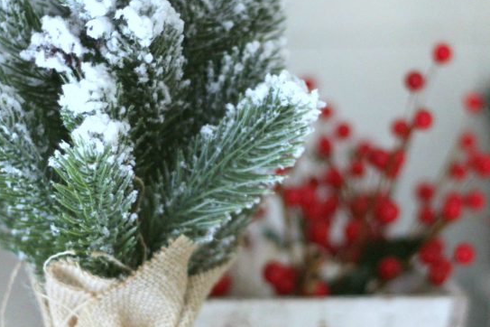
1. Tell me if the red berry cluster is wider than 21 cm. Write 1 for yes and 0 for no.
0
